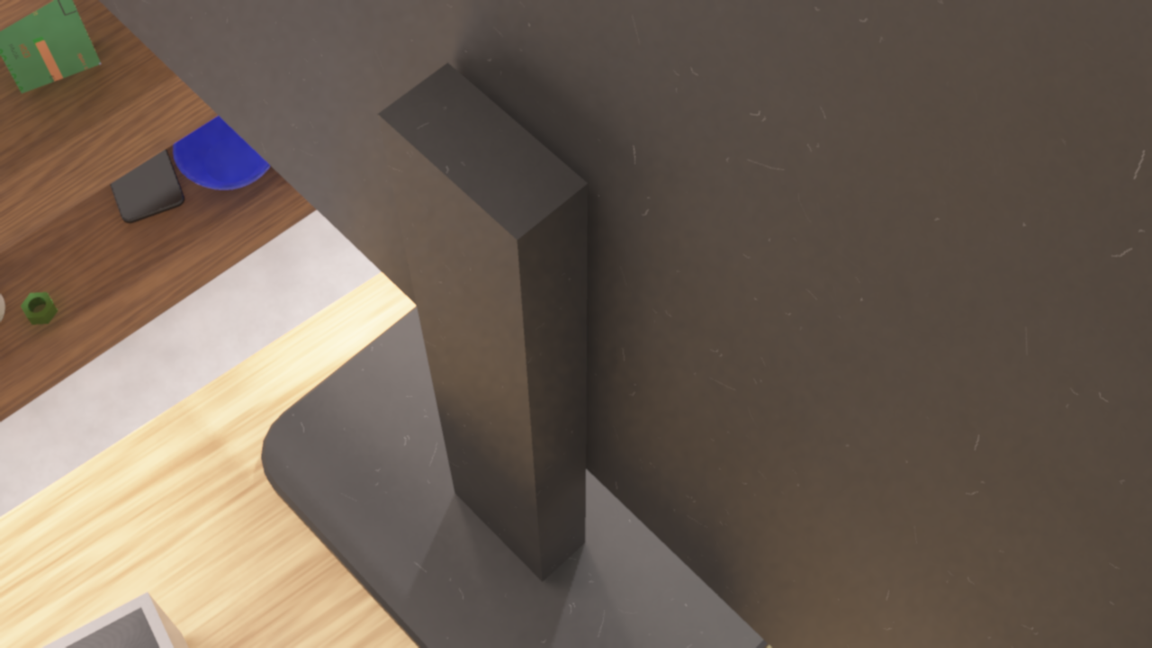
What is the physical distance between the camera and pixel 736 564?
0.491 m

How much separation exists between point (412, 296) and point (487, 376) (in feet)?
0.387

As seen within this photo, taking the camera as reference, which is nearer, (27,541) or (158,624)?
(158,624)

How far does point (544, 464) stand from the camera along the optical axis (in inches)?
20.03

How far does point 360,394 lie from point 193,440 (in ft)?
0.254

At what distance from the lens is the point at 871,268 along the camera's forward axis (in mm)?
303

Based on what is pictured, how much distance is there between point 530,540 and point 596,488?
2.39 inches

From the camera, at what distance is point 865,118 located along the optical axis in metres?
0.271

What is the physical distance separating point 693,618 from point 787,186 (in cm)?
33.0

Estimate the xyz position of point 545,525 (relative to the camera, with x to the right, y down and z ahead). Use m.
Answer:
(-0.012, 0.077, 0.558)

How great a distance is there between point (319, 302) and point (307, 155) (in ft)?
3.701

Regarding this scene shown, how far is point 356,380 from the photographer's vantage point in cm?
65.4

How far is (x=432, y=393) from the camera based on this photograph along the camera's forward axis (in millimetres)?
651

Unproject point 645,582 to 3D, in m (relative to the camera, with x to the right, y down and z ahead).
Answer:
(0.029, 0.108, 0.609)

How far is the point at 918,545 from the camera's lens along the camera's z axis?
1.221 feet

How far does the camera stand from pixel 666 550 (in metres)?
0.616

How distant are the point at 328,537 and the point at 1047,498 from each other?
375 mm

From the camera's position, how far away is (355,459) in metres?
0.636

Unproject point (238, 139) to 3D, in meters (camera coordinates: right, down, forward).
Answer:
(-0.409, -0.224, 1.771)

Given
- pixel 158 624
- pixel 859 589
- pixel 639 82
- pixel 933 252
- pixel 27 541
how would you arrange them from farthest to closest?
pixel 27 541, pixel 158 624, pixel 859 589, pixel 639 82, pixel 933 252

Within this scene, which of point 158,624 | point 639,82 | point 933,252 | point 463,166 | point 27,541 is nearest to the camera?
point 933,252

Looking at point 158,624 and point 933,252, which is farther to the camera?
point 158,624

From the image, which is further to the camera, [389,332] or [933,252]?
[389,332]
